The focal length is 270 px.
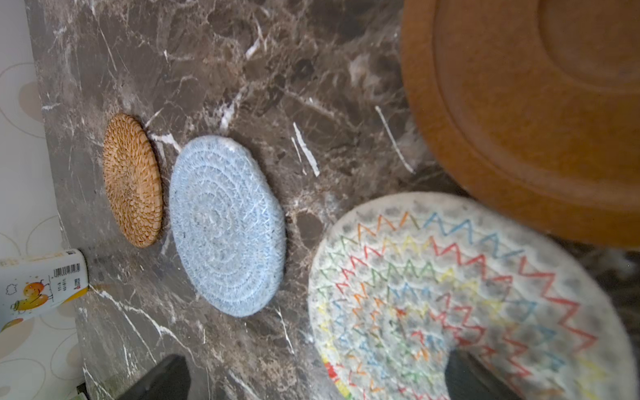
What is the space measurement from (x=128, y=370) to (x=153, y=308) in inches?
5.72

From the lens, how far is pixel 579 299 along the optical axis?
0.073 m

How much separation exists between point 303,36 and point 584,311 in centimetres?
13.1

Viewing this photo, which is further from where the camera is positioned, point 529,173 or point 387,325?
point 387,325

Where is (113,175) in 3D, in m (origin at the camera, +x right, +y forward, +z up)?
(-0.190, 0.252, 0.020)

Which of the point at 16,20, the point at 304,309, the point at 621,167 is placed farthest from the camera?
the point at 16,20

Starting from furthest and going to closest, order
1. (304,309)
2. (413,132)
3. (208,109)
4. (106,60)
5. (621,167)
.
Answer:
(106,60), (208,109), (304,309), (413,132), (621,167)

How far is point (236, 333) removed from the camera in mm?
182

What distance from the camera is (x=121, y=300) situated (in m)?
0.307

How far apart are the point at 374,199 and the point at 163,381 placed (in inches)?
3.43

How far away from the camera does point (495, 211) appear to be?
3.21 inches

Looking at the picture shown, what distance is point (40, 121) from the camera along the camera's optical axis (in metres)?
0.431

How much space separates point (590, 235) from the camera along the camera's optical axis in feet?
0.228

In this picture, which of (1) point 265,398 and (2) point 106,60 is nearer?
(1) point 265,398

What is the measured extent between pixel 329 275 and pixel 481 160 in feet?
0.235

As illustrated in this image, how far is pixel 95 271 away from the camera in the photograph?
1.146 feet

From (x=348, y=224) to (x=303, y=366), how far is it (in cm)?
8.8

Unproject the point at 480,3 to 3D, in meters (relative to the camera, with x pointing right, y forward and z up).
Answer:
(0.045, 0.079, 0.051)

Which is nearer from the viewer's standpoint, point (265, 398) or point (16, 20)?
point (265, 398)

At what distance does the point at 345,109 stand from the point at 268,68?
4.8 centimetres

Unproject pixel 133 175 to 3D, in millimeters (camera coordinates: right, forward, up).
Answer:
(-154, 227, 19)

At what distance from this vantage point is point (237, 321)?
17.9cm

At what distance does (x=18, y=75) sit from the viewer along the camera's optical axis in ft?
1.329
